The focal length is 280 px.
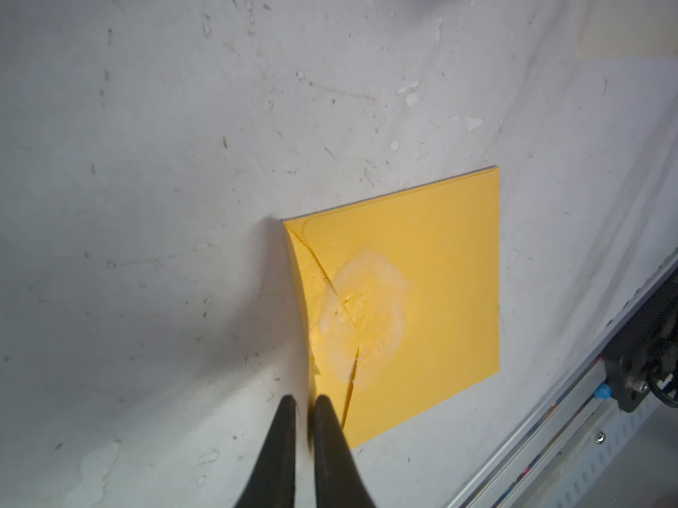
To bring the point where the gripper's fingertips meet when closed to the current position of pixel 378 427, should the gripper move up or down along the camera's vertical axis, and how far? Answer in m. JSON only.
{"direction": "down", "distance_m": 0.032}

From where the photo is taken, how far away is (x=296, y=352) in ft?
0.390

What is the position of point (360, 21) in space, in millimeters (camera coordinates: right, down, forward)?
(7, -78, 103)

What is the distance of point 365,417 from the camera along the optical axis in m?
0.141

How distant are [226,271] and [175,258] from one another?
0.057 ft

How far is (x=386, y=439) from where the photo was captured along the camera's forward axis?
0.153m

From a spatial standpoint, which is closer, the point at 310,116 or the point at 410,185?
the point at 310,116

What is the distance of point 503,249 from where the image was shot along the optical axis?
0.534ft

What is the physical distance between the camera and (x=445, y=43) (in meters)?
0.121

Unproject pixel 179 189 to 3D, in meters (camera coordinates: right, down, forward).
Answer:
(-0.052, -0.020, 0.087)

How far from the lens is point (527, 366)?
197mm

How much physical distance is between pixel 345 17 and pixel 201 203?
0.079 metres

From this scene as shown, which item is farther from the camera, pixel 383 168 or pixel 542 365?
pixel 542 365

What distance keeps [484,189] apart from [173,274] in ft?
0.468

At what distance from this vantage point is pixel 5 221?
0.069m

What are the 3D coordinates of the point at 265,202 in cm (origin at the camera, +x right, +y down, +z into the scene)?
(-2.7, -1.7, 10.1)

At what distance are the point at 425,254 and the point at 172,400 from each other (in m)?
0.119

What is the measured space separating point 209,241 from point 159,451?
0.077 m

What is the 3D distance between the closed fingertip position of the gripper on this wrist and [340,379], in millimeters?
35

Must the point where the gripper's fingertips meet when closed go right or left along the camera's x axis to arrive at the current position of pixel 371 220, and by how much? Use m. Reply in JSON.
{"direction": "right", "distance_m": 0.023}

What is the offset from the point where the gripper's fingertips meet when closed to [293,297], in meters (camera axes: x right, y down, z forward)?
(-0.009, -0.033, 0.018)

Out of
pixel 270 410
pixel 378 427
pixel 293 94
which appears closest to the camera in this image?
pixel 293 94

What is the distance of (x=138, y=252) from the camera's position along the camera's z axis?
8.5 cm

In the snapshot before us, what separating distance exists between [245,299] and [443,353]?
0.108m

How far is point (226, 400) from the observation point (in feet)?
0.358

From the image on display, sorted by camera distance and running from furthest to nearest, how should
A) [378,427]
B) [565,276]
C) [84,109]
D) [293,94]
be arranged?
[565,276] → [378,427] → [293,94] → [84,109]

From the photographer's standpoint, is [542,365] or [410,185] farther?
[542,365]
